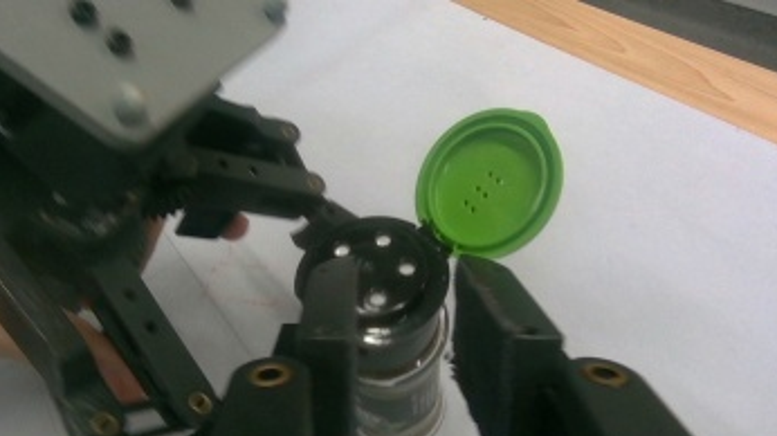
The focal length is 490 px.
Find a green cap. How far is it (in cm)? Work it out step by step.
Pixel: (490, 174)
Endpoints: (421, 172), (559, 192)
Size in the image = √((559 - 421)² + (192 - 172)²) = 139 px
True size ≈ 3.7 cm
Distance from the camera = focal length × true size / size in the image = 490 × 3.7 / 139 = 13.0 cm
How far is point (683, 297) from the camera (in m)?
0.225
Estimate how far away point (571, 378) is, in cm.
7.0
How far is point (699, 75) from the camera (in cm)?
34.1
